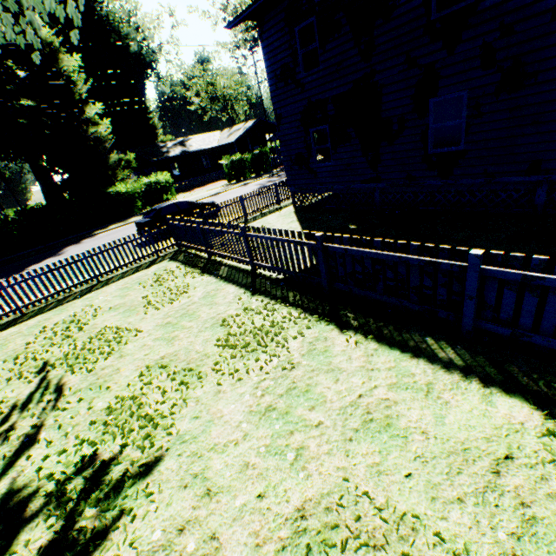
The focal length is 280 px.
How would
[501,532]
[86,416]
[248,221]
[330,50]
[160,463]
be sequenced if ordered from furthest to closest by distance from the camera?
[248,221], [330,50], [86,416], [160,463], [501,532]

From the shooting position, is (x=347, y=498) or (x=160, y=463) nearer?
(x=347, y=498)

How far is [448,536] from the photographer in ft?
8.29

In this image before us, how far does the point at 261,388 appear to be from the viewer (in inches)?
177

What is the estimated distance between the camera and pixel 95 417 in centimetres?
472

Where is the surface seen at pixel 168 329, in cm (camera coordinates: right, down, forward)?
(-267, 125, 675)

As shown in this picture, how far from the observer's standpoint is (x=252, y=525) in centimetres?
292

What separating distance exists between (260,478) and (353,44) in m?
12.4

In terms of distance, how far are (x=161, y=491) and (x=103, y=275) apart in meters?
9.94

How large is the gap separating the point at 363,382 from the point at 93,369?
5500 mm

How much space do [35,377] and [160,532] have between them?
5216 millimetres

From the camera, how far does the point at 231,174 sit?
3198cm

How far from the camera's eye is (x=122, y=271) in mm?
11617

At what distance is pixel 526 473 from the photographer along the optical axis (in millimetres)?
2811

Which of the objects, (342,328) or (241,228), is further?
(241,228)

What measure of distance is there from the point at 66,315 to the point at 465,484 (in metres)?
10.5

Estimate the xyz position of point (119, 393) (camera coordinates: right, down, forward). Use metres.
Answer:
(-2.92, 2.13, 5.11)

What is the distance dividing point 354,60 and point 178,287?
9869 millimetres

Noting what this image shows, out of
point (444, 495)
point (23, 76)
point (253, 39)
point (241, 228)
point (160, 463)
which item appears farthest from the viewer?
point (253, 39)

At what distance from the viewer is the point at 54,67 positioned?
24.0 m

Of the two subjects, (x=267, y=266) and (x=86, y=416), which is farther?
(x=267, y=266)

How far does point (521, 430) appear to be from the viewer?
3.16 meters

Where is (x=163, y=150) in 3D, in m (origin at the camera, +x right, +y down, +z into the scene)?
(-15.92, -17.74, 38.75)
